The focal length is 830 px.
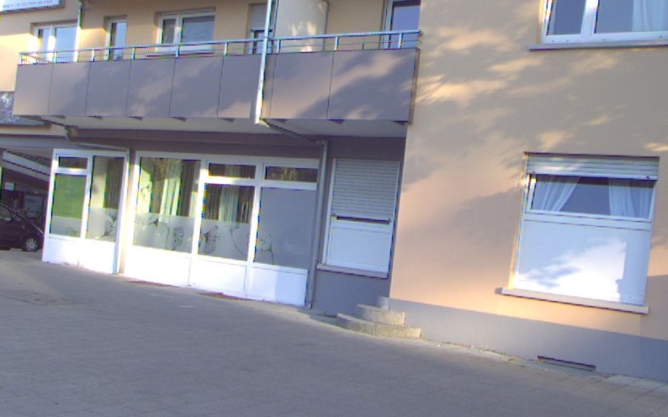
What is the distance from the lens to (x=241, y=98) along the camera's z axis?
548 inches

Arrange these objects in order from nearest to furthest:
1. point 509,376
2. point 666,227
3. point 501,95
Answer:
1. point 509,376
2. point 666,227
3. point 501,95

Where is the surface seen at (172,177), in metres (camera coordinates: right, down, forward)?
(-3.42, -0.61, 17.80)

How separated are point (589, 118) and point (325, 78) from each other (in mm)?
4185

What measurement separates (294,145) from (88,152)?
19.6ft

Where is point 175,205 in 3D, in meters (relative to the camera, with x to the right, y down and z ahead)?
(-3.35, -0.05, 17.66)

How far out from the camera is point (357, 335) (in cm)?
1144

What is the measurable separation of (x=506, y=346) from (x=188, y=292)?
7058 mm

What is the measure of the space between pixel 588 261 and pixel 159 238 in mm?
9581

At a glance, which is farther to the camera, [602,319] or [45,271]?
[45,271]

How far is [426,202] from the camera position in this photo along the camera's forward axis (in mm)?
11933

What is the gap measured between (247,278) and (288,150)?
247 cm

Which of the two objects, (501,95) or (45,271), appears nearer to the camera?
(501,95)

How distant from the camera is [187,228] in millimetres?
16902

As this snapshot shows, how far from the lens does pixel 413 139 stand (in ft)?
39.8

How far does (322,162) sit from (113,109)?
4128 millimetres

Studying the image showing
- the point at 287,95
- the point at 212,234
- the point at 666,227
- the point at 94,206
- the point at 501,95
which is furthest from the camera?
the point at 94,206

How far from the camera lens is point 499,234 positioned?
11.2 m

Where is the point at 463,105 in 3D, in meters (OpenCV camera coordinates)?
(1.83, -1.39, 11.75)

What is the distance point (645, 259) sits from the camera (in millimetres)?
10259

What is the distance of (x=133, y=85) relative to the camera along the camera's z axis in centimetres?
1549

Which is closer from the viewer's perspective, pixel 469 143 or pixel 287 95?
pixel 469 143

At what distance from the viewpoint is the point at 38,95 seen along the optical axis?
17.1m
